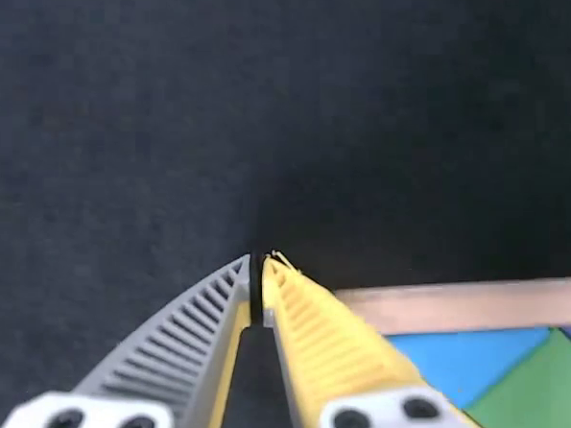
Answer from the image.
distance camera to the wooden tray at pixel (462, 304) (metres): 0.12
the spot at pixel (176, 15) z-depth (metres): 0.11
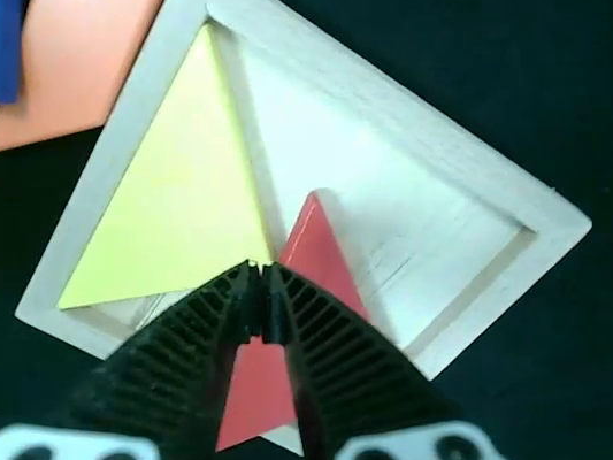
distance camera to the bare wood tray at pixel (390, 109) (metres): 0.14
the spot at pixel (590, 35) z-depth (metres): 0.13
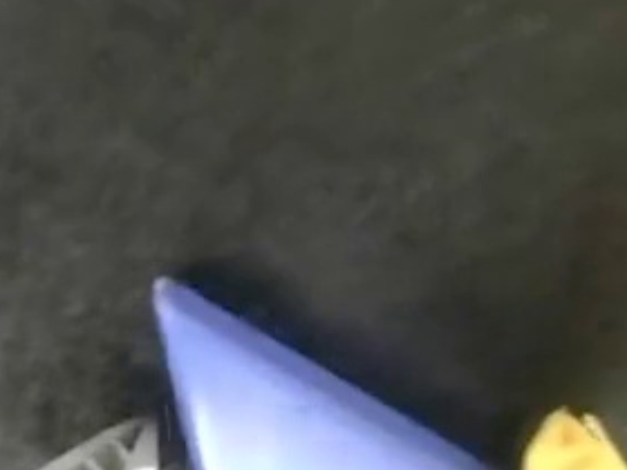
distance camera to the spot at pixel (162, 363) (metres): 0.12
the spot at pixel (457, 292) z-depth (metres): 0.11
